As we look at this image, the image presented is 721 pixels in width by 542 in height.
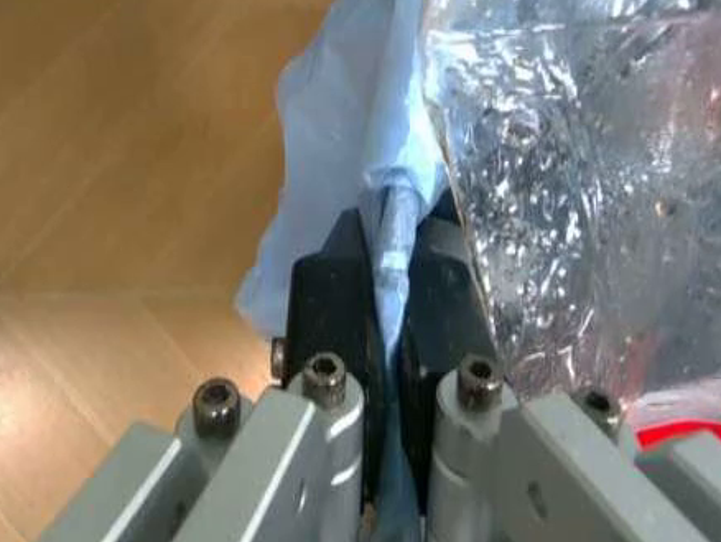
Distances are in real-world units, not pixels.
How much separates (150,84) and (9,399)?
41.2cm

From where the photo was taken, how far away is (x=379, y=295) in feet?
0.312

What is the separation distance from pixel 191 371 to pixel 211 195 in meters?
0.214

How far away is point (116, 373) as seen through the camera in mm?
763

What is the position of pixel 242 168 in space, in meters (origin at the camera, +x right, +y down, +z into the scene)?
(-0.199, -0.128, 0.878)

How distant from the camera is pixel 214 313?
2.718ft

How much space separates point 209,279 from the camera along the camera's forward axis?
2.729 feet

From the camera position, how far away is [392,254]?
95 millimetres

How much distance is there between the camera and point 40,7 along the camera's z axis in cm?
78.9

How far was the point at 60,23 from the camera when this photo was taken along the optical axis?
2.614 ft

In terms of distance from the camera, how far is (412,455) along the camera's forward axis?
97 millimetres

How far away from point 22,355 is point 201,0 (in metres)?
0.513

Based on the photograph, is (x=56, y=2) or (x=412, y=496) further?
(x=56, y=2)

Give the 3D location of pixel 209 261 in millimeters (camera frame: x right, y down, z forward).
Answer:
(-242, -12, 836)

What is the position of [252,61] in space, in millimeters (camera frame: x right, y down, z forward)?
(-190, -274, 910)

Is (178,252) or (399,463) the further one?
(178,252)

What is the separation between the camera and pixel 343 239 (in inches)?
4.30

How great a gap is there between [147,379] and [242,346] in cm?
14.8

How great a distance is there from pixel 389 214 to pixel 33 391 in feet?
2.588

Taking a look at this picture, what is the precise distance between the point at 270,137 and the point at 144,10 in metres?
0.263
